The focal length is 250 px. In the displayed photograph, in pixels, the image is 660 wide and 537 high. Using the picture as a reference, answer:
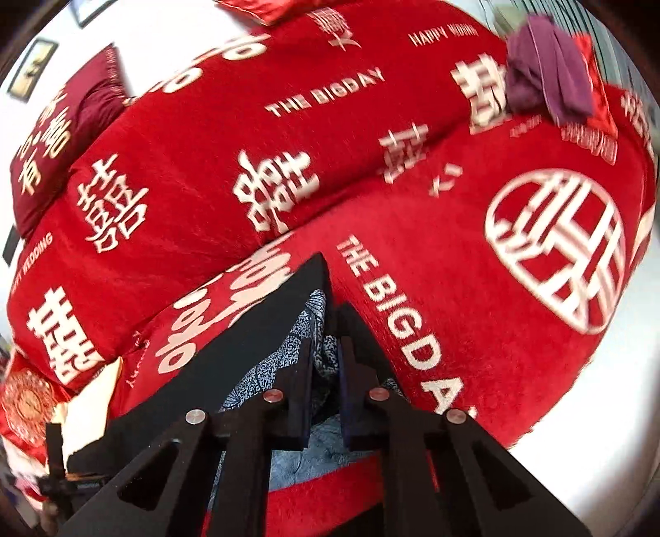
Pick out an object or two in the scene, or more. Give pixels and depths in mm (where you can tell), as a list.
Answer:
- pants [264, 322]
- bedspread [413, 186]: 489 mm
- purple garment [545, 87]
- grey patterned band [305, 326]

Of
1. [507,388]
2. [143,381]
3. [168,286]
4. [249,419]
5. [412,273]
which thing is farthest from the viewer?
[168,286]

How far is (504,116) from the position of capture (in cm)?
54.9

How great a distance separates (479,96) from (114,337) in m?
1.321

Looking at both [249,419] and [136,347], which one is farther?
[136,347]

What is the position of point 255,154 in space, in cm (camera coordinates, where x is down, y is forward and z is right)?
(-27.4, 48.6, -14.7)

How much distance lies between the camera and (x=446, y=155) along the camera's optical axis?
0.493m

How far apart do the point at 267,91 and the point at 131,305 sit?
24.88 inches

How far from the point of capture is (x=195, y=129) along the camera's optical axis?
1.475 ft

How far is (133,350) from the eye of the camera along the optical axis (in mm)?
595

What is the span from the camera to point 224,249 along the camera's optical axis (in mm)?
544

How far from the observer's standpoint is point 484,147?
43.8 cm

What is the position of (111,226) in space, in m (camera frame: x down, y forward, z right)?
(-0.145, 0.480, -0.556)

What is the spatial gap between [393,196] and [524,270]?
0.314 m

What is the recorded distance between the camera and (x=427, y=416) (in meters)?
0.070

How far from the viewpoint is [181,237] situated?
0.506m

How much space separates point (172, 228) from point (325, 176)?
0.366m

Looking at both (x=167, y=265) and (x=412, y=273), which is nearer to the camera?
(x=412, y=273)
